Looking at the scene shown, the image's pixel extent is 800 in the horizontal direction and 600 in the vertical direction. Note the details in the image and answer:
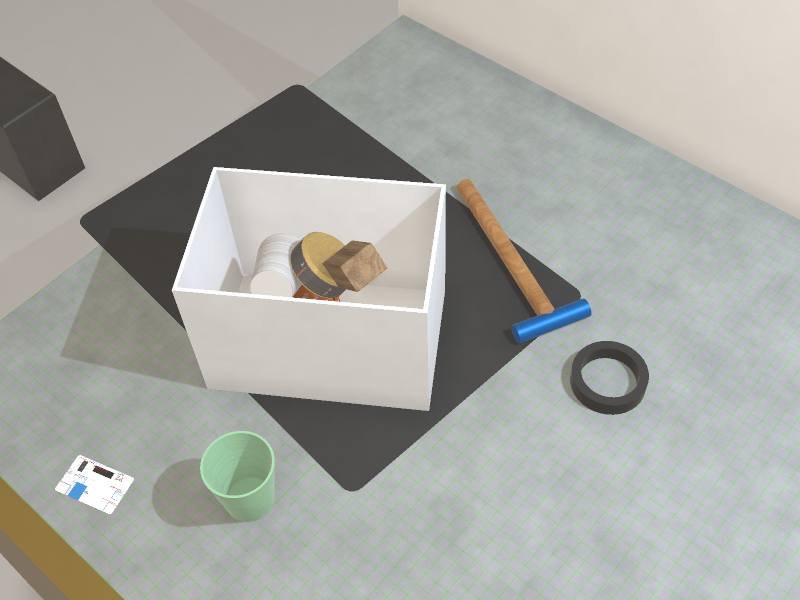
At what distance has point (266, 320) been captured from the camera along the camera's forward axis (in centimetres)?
117.2

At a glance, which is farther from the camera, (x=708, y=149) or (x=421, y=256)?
(x=708, y=149)

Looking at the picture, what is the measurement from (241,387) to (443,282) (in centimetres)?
30.9

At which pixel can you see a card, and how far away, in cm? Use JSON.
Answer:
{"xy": [94, 484], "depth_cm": 124.5}

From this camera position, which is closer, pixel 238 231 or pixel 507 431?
pixel 507 431

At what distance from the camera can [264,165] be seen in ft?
5.153

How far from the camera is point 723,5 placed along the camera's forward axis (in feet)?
4.328

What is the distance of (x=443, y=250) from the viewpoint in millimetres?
1300

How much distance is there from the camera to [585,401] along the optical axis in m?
1.282

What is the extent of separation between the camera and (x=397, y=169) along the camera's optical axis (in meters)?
1.556

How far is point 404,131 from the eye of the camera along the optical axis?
1607 millimetres

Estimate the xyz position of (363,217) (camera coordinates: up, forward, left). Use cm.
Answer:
(10.9, 129.8, 4.8)

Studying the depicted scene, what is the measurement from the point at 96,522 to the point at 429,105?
2.786 feet

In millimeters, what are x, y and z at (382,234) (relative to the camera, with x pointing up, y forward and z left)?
(88, 1321, 23)

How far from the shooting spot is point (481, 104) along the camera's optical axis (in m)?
1.639

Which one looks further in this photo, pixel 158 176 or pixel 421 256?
pixel 158 176

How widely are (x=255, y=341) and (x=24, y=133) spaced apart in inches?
52.73

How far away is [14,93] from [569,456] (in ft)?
5.461
